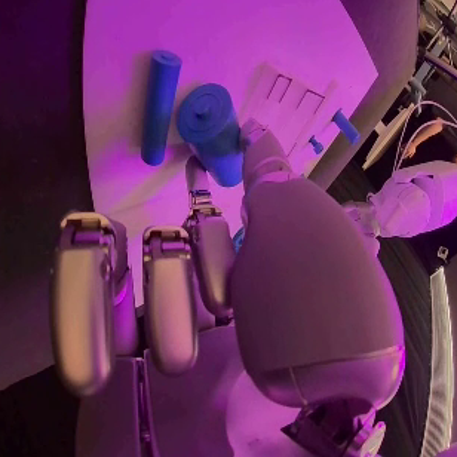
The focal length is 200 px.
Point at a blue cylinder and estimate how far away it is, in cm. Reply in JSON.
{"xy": [165, 67], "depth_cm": 7.5}
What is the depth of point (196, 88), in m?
0.107
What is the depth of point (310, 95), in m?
0.157
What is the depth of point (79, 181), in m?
0.098
